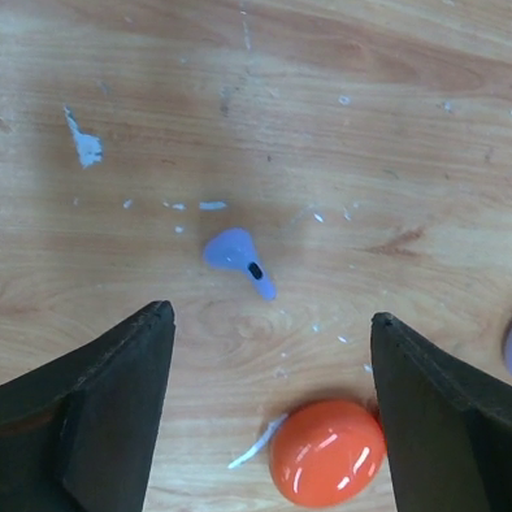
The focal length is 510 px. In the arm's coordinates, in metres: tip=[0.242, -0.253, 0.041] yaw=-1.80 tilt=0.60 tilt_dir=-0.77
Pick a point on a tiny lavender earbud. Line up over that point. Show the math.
Tiny lavender earbud: at (231, 252)
Spot straight below the gripper: (239, 278)
Gap right in the image ≈ -0.004 m
Gap up in the image ≈ 0.011 m
Image right, in the arm's axes = (cos(yaw), sin(yaw)) = (cos(-1.80), sin(-1.80)) = (-0.227, -0.974)
Image up, in the arm's axes = (-sin(yaw), cos(yaw)) = (0.974, -0.227)
Move = gap right × image right + gap up × image up = -0.004 × (-0.227, -0.974) + 0.011 × (0.974, -0.227) = (0.012, 0.001) m
Target = tip + move = (0.242, -0.253) + (0.012, 0.001) = (0.254, -0.252) m
Distance to move = √(0.012² + 0.001²) = 0.012 m
Lined up to begin with (within 0.02 m)? 0.012 < 0.02, so yes
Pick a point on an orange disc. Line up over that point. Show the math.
Orange disc: at (328, 447)
Spot straight below the gripper: (239, 278)
Gap right in the image ≈ 0.030 m
Gap up in the image ≈ -0.069 m
Image right, in the arm's axes = (cos(yaw), sin(yaw)) = (cos(-1.80), sin(-1.80)) = (-0.227, -0.974)
Image up, in the arm's axes = (-sin(yaw), cos(yaw)) = (0.974, -0.227)
Move = gap right × image right + gap up × image up = 0.030 × (-0.227, -0.974) + (-0.069) × (0.974, -0.227) = (-0.074, -0.014) m
Target = tip + move = (0.242, -0.253) + (-0.074, -0.014) = (0.168, -0.267) m
Distance to move = √((-0.074)² + (-0.014)²) = 0.075 m
Lined up to begin with (within 0.02 m)? 0.075 ≥ 0.02, so no
